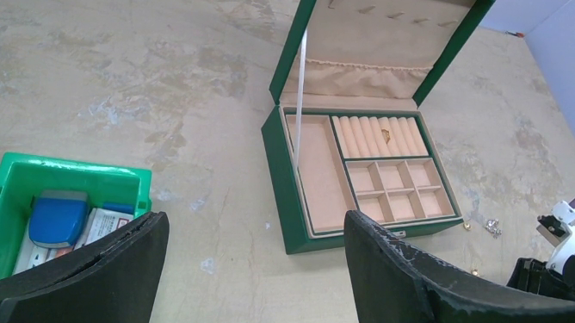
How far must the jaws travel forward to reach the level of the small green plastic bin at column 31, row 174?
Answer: 0.121 meters
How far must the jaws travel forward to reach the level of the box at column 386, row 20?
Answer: 0.317 meters
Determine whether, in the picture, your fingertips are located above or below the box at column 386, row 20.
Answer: Below
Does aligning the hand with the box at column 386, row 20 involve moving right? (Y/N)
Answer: Y
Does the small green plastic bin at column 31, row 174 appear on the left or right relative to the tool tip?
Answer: Left
